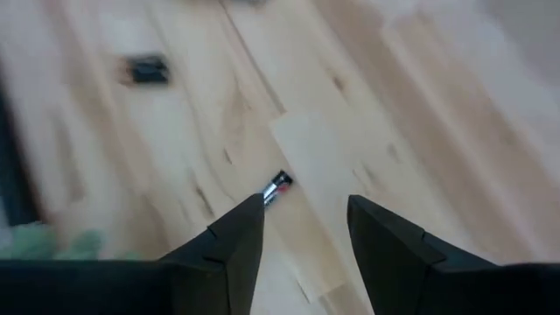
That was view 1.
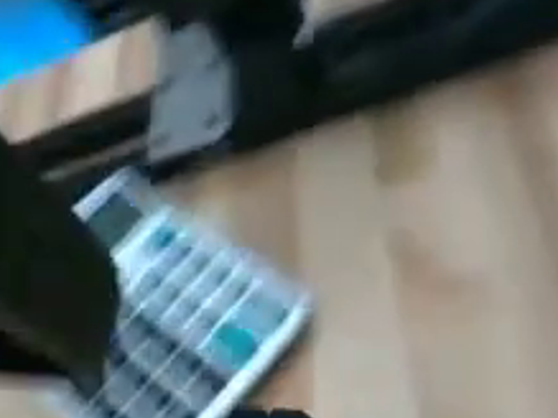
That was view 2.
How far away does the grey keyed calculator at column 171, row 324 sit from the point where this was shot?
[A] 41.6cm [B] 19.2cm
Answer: A
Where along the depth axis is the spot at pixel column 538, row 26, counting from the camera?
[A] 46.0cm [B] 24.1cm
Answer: A
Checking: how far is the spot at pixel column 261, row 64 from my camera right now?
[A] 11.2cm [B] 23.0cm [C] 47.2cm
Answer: C
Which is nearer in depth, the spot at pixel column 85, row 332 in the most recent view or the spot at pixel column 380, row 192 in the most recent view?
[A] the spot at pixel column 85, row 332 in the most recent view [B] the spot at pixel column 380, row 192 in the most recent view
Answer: A
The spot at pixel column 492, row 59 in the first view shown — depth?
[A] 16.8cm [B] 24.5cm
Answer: B
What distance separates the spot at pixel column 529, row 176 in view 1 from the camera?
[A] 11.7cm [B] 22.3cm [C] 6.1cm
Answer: B
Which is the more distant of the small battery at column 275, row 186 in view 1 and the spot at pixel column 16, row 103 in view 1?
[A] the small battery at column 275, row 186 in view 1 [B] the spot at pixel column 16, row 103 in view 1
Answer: B
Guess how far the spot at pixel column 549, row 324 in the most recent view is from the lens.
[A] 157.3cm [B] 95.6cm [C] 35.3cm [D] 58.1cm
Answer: C
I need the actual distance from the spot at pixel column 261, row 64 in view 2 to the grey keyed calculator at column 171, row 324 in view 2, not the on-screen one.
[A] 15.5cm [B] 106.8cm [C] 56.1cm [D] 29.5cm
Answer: A
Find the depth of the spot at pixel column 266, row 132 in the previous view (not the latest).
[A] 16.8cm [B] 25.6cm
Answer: B
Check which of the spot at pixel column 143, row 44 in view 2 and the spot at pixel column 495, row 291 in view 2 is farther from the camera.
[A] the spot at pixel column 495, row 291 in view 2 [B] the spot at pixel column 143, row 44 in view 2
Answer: B
